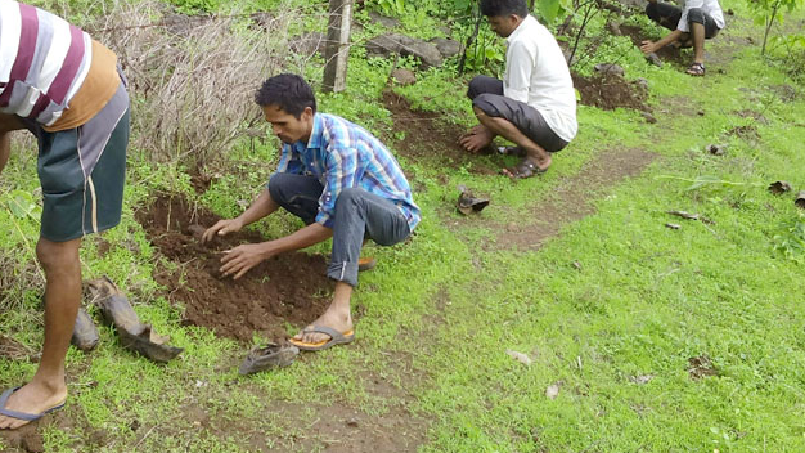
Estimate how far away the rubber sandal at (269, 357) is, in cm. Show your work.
Edge pixels: (239, 366), (300, 351)
Physical span ≈ 24.1 cm
Span in pixels = √((300 - 239)² + (366 - 351)²) = 63 px
Focal length ≈ 830 px
Distance from the camera = focal length · physical span / span in pixels = 830 · 24.1 / 63 = 317.5 cm
